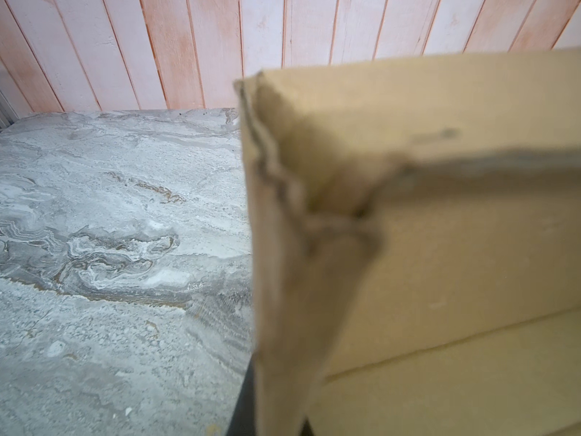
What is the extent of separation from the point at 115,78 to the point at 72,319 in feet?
1.264

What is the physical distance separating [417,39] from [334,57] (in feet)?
0.414

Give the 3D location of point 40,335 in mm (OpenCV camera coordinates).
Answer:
(-178, 78, 154)

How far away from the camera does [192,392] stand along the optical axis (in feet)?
0.463

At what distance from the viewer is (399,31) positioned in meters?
0.398

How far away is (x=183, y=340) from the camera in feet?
0.527

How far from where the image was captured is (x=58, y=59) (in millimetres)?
360

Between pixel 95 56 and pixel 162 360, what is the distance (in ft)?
1.475

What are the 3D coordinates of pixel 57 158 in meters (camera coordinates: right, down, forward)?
(-0.313, -0.075, 0.301)

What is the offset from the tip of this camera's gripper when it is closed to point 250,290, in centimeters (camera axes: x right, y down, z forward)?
(-2.3, 0.1, 9.9)

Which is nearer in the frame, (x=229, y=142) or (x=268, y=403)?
(x=268, y=403)

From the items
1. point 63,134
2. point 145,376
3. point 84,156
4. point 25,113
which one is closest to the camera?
point 145,376

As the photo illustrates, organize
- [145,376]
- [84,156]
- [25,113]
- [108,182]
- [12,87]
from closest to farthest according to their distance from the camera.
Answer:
[145,376] < [108,182] < [84,156] < [12,87] < [25,113]

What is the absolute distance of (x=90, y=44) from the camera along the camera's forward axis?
355 mm

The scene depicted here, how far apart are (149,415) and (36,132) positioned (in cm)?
44.4

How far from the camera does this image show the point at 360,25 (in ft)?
1.266

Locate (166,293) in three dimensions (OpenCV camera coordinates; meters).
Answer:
(-0.099, 0.056, 0.184)

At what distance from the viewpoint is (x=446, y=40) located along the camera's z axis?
1.353 feet

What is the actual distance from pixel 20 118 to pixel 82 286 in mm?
447

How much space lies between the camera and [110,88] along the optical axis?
39.4 cm

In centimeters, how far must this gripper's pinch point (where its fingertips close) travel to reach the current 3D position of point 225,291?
10.5

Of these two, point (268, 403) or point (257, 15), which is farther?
point (257, 15)

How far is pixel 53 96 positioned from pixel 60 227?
1.050ft

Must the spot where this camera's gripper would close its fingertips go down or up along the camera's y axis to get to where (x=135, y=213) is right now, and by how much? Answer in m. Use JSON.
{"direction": "up", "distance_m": 0.058}

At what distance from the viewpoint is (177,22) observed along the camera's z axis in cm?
35.5

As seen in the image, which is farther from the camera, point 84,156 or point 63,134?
point 63,134

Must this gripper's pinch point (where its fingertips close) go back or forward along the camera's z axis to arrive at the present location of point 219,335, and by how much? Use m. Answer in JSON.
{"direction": "forward", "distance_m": 0.073}
